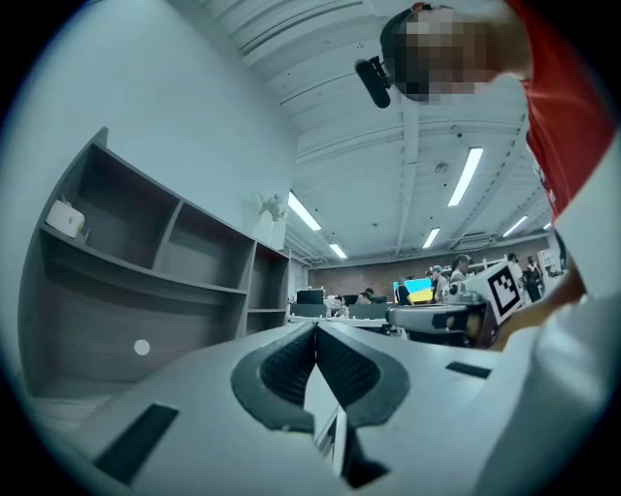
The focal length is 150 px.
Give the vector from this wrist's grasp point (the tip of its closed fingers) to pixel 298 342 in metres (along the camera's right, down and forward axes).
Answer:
(-0.017, 0.010, -0.022)

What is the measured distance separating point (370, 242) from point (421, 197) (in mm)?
2093

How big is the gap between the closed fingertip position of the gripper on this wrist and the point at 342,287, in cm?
480.3

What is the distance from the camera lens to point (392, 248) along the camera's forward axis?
14.054ft

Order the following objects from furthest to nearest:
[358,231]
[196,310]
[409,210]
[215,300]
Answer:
[358,231] → [409,210] → [215,300] → [196,310]

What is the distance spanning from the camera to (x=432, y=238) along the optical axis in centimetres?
308.7

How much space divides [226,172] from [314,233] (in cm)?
321.0

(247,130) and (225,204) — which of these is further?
(247,130)

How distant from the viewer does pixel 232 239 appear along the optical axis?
1.846 ft

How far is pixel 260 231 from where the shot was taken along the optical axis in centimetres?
67.7

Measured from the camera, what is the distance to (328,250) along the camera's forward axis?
4.57 metres

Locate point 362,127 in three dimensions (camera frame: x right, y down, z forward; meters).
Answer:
(0.607, -1.463, 1.406)

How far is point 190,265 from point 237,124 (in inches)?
33.45

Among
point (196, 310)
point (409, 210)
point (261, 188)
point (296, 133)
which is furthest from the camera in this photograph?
point (409, 210)

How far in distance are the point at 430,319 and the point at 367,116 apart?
2.02m

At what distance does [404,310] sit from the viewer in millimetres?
157

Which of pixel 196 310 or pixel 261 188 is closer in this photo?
pixel 196 310

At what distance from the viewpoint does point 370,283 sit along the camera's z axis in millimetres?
4447

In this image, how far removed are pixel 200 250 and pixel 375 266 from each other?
191.13 inches

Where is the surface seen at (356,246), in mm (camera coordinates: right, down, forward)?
(1393, -60, 4438)

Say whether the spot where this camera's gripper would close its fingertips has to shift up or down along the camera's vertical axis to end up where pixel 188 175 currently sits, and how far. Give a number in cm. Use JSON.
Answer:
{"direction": "up", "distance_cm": 34.2}

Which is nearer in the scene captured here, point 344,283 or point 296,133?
point 296,133

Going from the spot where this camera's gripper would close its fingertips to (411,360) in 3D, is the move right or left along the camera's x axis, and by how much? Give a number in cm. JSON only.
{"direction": "right", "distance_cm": 3.5}

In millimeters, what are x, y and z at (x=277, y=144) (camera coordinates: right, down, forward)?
(-290, -866, 1048)

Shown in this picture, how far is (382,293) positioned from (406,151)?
3.96 meters

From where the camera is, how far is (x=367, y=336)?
3.22 inches

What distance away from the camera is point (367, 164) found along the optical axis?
1899mm
